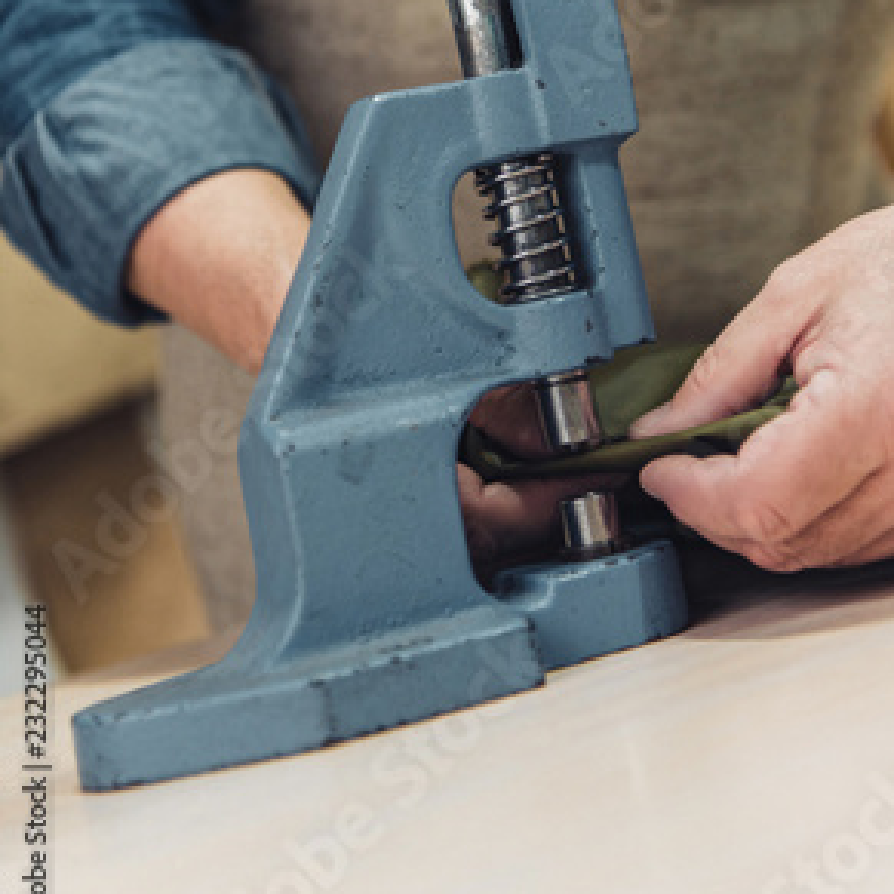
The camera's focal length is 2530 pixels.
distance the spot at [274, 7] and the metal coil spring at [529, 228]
About 40.6 cm

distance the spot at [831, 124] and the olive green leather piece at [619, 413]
About 44.6 cm

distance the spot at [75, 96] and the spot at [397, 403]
About 30.0 cm

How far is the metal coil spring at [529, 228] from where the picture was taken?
About 77.1 cm

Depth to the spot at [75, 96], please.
About 99.7 cm

